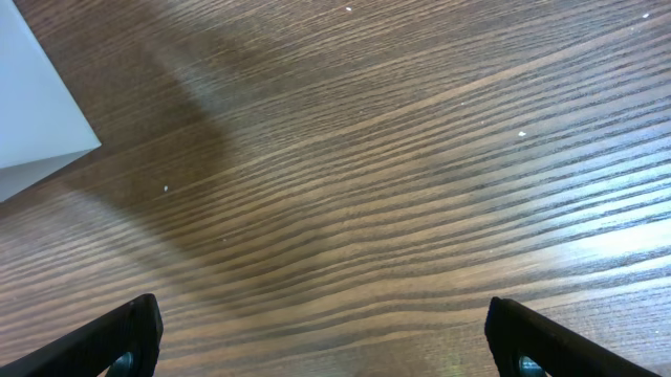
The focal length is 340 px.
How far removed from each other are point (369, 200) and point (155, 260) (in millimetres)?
163

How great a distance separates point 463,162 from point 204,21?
0.552 feet

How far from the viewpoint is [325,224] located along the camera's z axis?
0.716ft

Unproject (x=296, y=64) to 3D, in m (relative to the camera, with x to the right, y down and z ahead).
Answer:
(-0.020, -0.070, 0.192)

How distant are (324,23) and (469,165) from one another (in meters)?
0.113

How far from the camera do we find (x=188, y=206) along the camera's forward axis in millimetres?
230

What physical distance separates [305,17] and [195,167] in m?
0.115

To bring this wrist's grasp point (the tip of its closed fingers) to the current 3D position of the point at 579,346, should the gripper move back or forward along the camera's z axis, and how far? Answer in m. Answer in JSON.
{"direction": "back", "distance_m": 0.028}

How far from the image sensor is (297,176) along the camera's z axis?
0.694 ft

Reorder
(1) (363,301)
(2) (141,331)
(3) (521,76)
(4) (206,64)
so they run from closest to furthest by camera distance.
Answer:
(2) (141,331), (3) (521,76), (4) (206,64), (1) (363,301)

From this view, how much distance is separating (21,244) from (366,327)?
273 millimetres

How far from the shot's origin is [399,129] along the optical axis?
0.635 ft

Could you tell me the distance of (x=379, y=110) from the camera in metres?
0.192

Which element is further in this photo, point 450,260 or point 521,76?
point 450,260

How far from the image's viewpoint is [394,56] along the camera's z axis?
18.3 cm

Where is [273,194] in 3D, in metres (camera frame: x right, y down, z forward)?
(-0.038, 0.004, 0.218)

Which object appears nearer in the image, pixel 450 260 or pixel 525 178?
pixel 525 178

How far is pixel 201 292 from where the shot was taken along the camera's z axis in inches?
9.83

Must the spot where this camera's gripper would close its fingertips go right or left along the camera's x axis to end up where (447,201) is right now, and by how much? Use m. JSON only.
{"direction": "right", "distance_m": 0.068}

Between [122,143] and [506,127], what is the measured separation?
9.37 inches

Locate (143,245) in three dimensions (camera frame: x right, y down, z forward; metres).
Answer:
(-0.137, 0.042, 0.245)

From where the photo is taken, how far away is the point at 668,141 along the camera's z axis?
0.175 meters

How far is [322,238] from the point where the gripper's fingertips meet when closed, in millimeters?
127

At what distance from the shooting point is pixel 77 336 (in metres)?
0.065

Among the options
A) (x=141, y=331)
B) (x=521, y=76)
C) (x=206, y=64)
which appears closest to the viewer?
(x=141, y=331)

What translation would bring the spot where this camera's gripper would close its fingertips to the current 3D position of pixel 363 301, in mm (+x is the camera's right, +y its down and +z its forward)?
(21, 42, 136)

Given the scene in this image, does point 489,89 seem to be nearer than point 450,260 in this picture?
Yes
